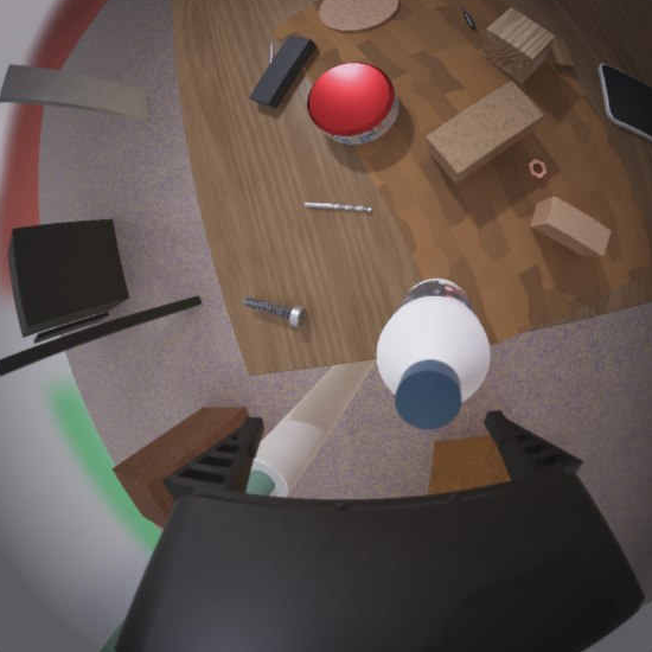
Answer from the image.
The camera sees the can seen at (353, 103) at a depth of 21 cm.
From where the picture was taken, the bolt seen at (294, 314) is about 30 cm away.
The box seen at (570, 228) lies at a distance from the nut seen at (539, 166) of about 7 cm.
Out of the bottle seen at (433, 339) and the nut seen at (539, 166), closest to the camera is the bottle.
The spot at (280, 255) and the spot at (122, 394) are 276 cm apart.
